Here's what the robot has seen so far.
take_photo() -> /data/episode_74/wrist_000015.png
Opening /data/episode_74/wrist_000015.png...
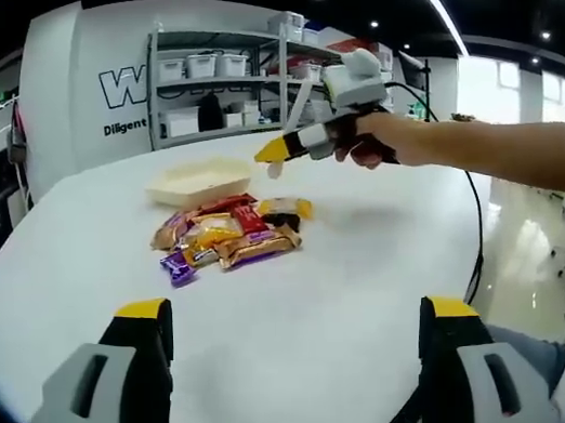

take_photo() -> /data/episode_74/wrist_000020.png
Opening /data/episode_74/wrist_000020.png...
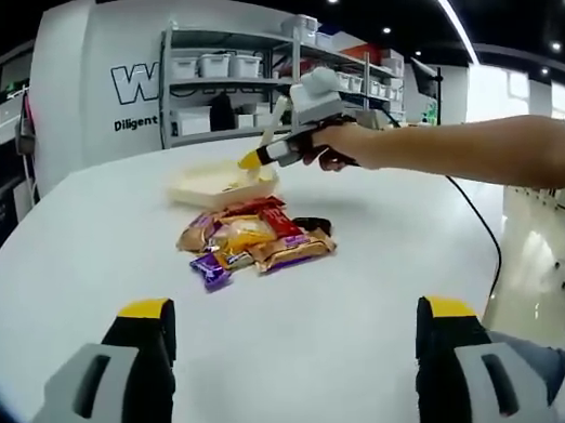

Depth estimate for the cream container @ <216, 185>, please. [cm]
43.0

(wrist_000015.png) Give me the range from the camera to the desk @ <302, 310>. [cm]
16.5

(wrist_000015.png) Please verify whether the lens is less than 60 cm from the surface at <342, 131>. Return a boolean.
True

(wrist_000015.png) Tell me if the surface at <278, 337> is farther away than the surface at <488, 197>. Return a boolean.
False

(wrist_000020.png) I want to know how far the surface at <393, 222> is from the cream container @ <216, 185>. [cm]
32.3

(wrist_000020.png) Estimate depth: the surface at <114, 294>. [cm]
16.5

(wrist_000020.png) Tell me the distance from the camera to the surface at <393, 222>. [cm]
29.7

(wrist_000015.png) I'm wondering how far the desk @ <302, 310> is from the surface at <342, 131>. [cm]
19.3

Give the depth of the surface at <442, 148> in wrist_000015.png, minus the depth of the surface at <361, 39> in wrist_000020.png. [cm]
-306.7

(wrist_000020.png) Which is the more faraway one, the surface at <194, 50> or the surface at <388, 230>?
surface at <194, 50>

